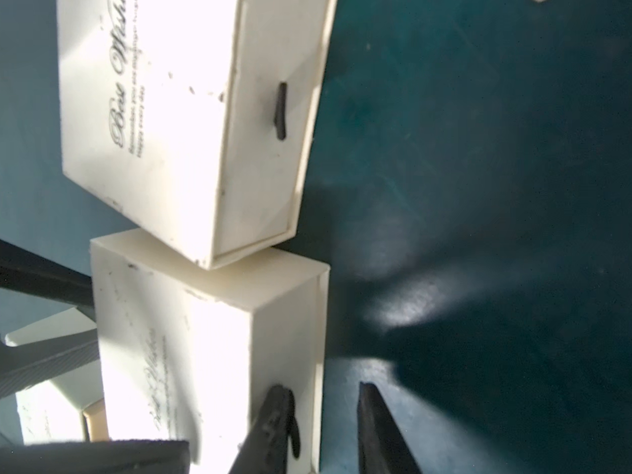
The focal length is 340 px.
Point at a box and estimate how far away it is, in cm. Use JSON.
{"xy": [204, 336], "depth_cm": 9.0}
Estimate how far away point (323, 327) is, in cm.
11.3
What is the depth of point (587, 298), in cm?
7.5
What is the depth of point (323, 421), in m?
0.121
